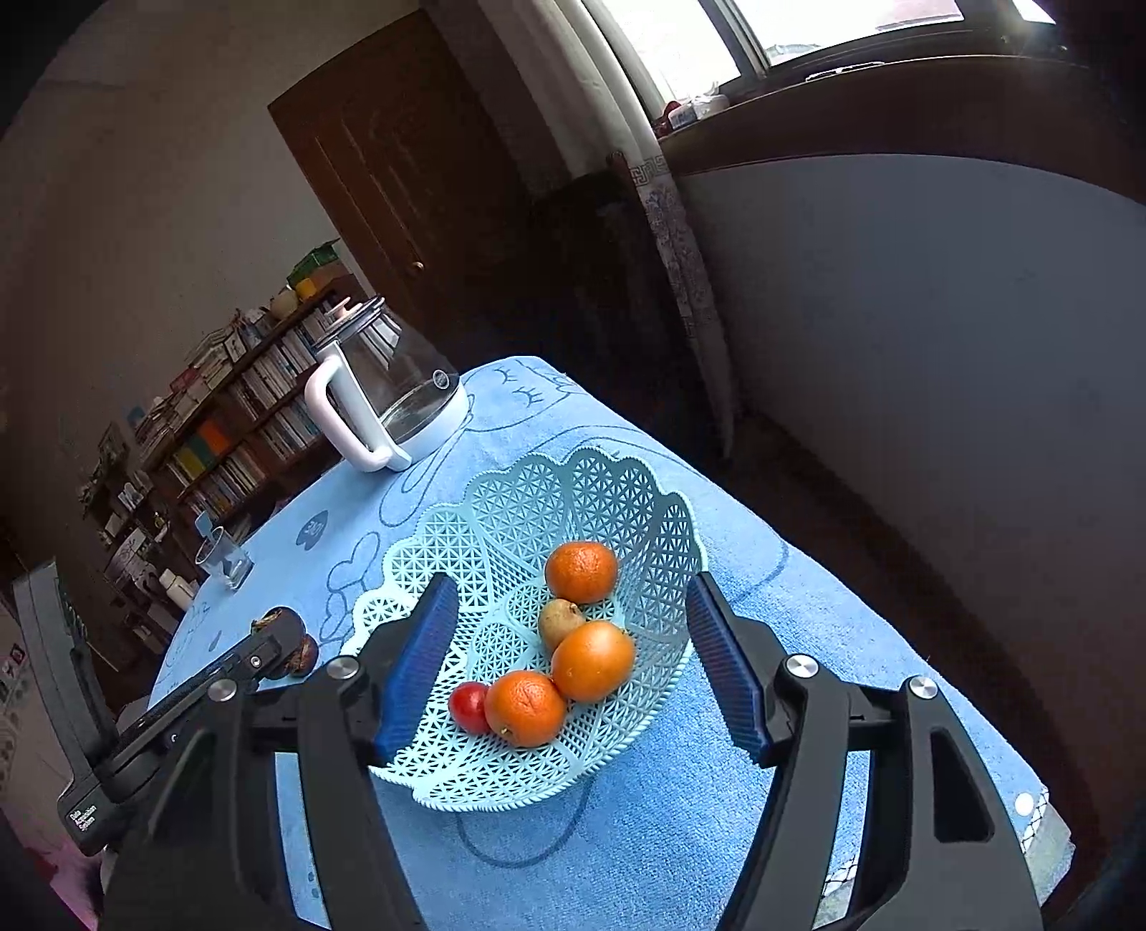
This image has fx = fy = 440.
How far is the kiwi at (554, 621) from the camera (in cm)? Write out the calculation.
Actual span ≈ 2.4 cm
Opposite edges: (540, 636), (574, 604)
Span in pixels = √((574 - 540)² + (636 - 604)²) = 47 px
Distance = focal length · actual span / span in pixels = 440 · 2.4 / 47 = 22.5 cm
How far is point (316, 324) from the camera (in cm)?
153.6
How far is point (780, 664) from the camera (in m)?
0.073
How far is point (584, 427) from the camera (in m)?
0.381
